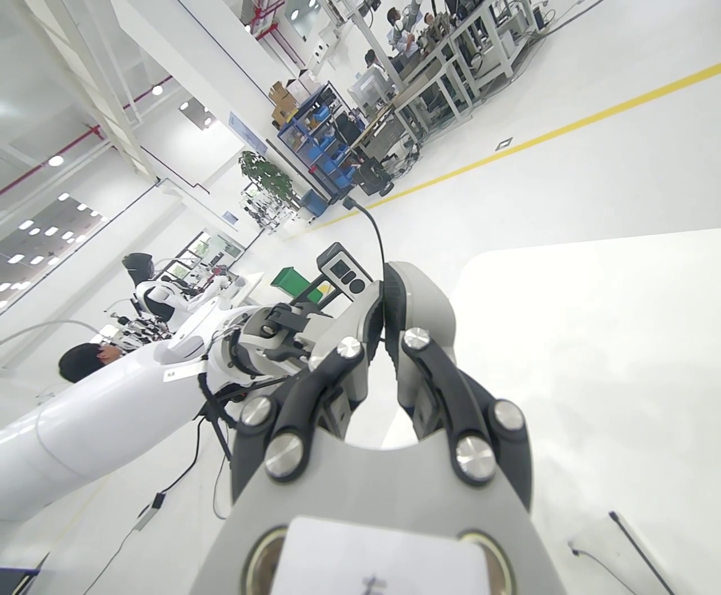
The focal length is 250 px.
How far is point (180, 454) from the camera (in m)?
2.592
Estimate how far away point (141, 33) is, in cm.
355.8
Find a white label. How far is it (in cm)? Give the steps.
Position in the image: (326, 556)
Opposite edges: (281, 555), (484, 555)
Size in pixels = 484 - 281 = 203 px
Real size ≈ 3.5 cm
Depth = focal length × real size / size in pixels = 250 × 3.5 / 203 = 4.3 cm
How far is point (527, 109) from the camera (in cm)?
231.4
